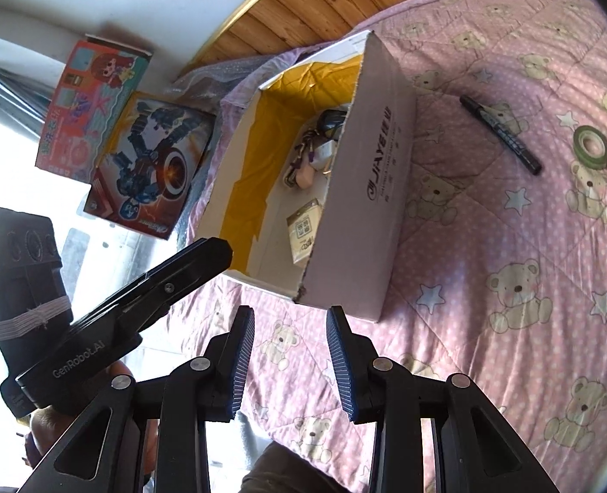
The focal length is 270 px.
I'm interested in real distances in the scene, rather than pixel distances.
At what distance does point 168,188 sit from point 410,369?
0.794 meters

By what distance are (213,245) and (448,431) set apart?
131mm

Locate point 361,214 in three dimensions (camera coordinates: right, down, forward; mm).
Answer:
(47, -25, 209)

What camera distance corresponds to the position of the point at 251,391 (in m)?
0.330

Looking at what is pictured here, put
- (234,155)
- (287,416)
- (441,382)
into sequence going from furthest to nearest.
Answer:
1. (234,155)
2. (287,416)
3. (441,382)

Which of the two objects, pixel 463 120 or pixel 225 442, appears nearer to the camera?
pixel 463 120

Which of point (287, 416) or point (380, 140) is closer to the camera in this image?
point (380, 140)

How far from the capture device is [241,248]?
390 millimetres

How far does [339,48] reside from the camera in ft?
0.879

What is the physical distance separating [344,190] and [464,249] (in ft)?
0.418

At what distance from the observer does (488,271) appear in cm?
19.1

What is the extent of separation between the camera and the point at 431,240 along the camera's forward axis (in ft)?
0.792

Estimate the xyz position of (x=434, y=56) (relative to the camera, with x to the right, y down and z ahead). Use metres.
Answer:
(0.209, -0.291, 0.297)

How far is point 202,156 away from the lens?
2.557 feet

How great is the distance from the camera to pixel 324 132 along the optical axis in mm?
390

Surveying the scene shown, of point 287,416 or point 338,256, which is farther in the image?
point 287,416

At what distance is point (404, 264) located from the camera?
0.254 meters

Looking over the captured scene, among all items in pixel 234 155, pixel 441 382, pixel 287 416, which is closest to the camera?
pixel 441 382

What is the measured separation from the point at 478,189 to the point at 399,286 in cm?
12.7

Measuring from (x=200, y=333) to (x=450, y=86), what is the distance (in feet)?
1.937

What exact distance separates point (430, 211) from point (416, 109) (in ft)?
0.509

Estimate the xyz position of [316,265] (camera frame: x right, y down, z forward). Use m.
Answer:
(0.009, 0.012, 0.177)

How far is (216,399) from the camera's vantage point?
0.067 meters
